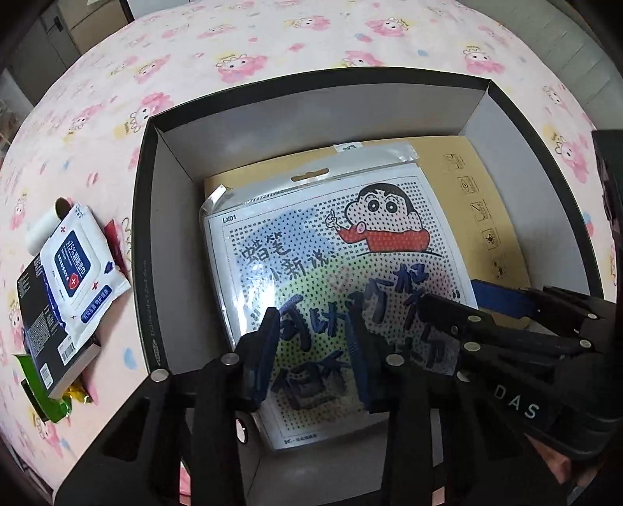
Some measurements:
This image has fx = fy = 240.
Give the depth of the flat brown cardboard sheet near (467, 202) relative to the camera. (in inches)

7.1 in

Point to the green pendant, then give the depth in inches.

green pendant not found

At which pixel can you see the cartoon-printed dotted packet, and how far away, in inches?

(312, 241), 6.0 in

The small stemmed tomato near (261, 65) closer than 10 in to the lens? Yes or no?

no small stemmed tomato visible

